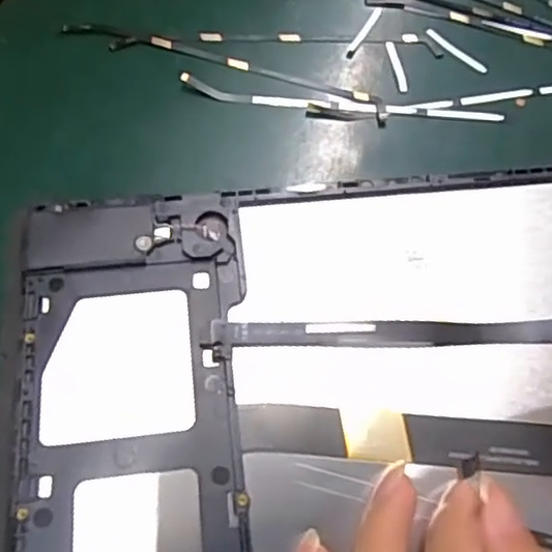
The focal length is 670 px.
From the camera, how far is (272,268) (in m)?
0.211

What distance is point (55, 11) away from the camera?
0.919 ft

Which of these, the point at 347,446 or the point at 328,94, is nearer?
the point at 347,446

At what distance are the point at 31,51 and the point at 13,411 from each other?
158mm

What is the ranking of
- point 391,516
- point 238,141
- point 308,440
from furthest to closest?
1. point 238,141
2. point 308,440
3. point 391,516

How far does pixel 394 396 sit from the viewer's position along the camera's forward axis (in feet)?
0.654

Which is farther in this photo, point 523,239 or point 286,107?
point 286,107

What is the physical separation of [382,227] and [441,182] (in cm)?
2.7

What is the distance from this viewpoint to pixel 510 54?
28.6 centimetres

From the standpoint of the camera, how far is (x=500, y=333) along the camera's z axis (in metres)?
0.208

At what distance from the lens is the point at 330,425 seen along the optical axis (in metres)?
0.195

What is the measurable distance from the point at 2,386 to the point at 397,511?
113 mm

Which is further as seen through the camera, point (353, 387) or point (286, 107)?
point (286, 107)

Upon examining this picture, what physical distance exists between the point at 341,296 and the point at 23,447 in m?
0.098

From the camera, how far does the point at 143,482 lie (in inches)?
7.26

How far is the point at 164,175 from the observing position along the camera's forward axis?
0.825 ft

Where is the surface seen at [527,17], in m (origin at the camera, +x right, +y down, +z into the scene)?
(0.115, -0.119, 0.293)

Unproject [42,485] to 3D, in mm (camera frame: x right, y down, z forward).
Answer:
(-60, 53, 182)

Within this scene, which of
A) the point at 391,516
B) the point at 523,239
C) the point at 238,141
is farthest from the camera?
the point at 238,141

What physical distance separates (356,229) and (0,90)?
15.6 cm

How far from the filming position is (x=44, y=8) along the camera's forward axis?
0.920 feet

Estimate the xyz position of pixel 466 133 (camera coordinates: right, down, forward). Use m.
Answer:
(0.078, -0.059, 0.267)

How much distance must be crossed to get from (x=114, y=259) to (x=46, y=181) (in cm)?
6.5
